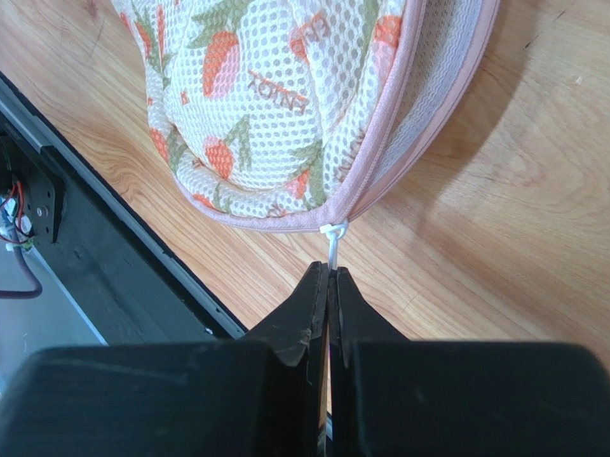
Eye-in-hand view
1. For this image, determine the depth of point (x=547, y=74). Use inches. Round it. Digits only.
5
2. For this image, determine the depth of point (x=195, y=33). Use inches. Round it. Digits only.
6
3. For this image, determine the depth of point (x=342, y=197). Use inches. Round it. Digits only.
5
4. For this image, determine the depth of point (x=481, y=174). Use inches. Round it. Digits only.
6
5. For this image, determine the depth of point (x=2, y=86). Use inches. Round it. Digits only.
17
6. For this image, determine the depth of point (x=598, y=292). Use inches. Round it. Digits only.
5
